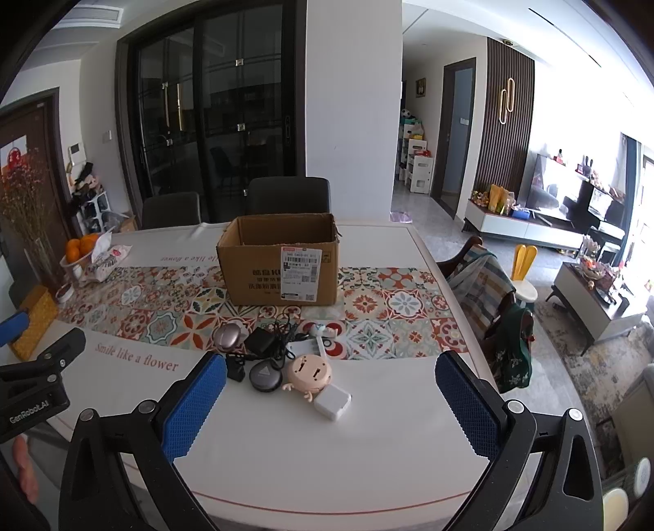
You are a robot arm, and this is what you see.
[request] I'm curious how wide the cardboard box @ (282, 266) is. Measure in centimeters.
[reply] Close to 22.7 cm.
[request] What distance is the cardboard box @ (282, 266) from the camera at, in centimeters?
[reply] I'd estimate 46.2 cm.
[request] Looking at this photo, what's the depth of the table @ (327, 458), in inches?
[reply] The table @ (327, 458) sits about 11.3 in away.
